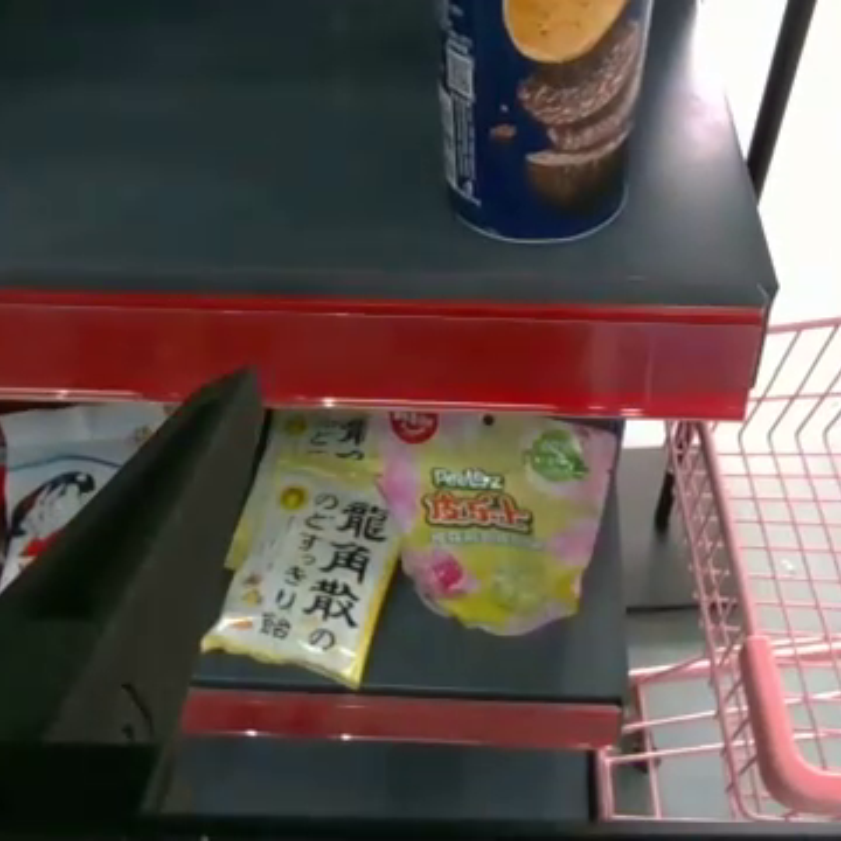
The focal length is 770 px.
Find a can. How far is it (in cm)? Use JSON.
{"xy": [545, 57], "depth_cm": 20.9}
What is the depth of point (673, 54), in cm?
34.5
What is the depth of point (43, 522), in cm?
63.6
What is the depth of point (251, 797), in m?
0.906
